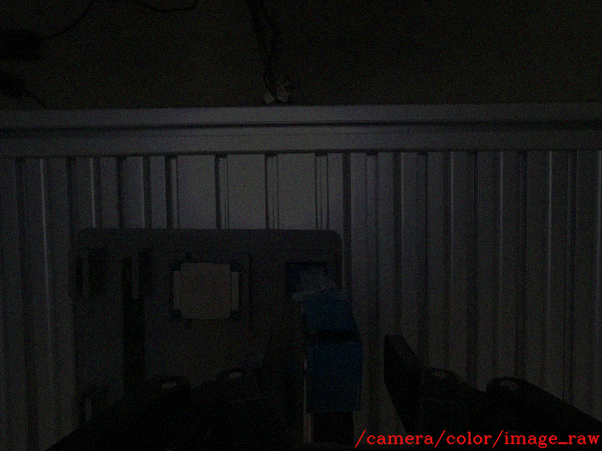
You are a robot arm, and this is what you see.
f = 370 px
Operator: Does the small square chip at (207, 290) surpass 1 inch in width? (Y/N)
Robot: Y
